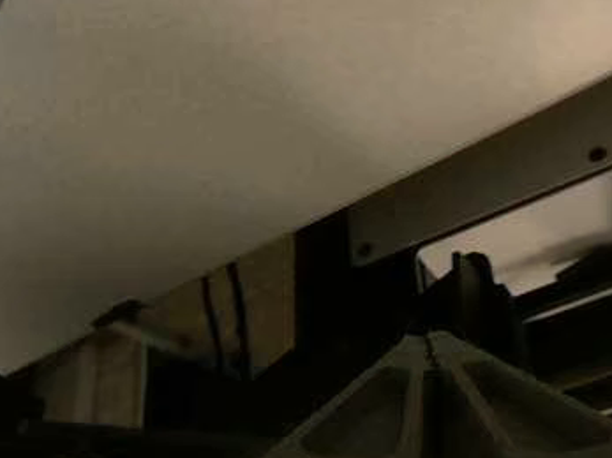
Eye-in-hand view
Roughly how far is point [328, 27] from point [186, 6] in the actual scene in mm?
44 millimeters
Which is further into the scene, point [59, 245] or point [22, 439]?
point [59, 245]
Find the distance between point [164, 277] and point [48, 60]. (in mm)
116 millimeters
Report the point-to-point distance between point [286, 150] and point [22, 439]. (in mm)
129 millimeters
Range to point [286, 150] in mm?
283 millimeters
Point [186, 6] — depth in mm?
238 millimeters
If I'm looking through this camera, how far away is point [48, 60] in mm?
255 millimeters
